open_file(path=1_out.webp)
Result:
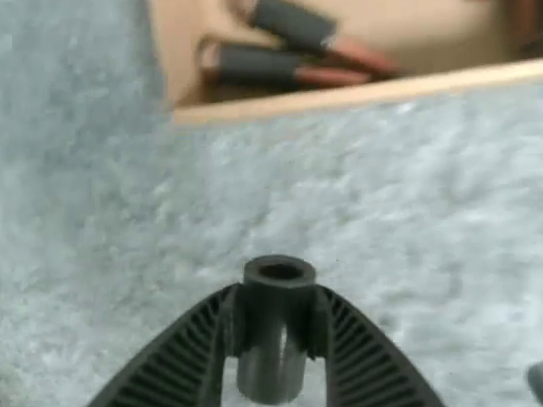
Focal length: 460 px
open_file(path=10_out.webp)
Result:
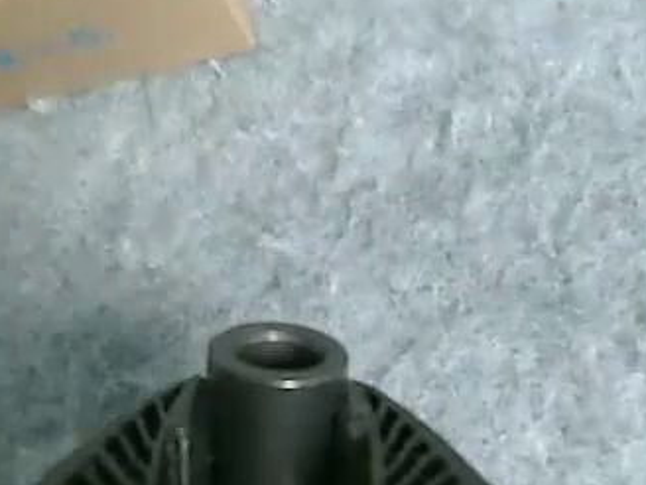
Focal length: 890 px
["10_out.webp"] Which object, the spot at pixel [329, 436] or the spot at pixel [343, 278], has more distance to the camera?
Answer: the spot at pixel [343, 278]
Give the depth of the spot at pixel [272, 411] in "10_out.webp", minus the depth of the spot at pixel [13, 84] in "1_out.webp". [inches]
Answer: -5.1in
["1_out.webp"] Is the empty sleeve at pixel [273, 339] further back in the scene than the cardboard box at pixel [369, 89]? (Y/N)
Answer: N
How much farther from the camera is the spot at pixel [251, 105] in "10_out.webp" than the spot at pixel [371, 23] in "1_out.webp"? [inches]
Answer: 1.3in
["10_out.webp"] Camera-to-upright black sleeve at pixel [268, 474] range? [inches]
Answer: 4.8in
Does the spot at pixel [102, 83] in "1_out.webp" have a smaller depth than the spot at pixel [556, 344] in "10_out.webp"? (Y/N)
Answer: N
